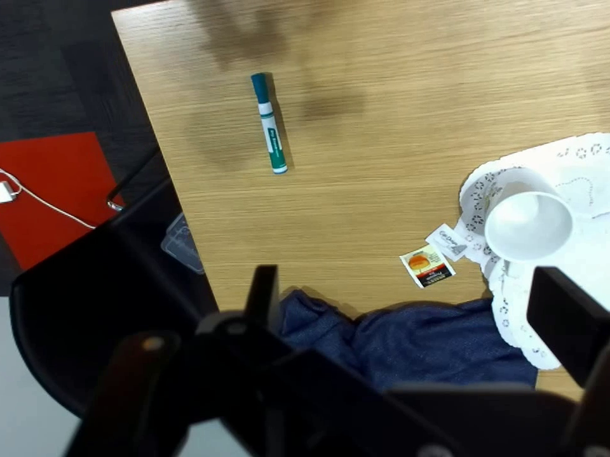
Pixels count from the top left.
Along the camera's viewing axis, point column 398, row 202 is 64.4 cm out.
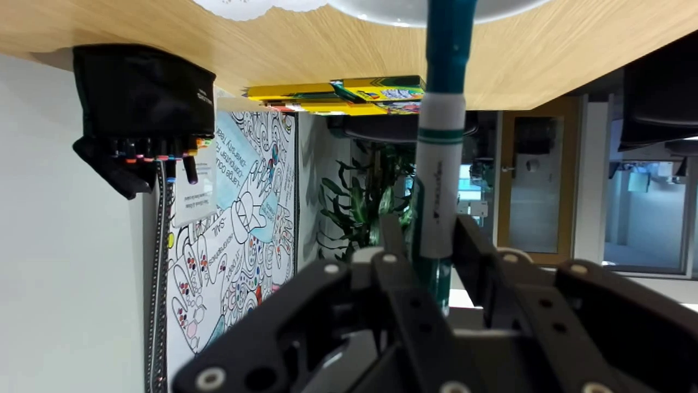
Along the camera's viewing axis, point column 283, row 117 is 196.9 cm out.
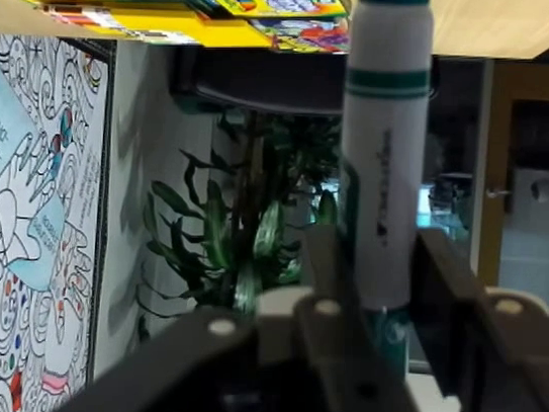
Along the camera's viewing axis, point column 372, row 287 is 16.3 cm out.
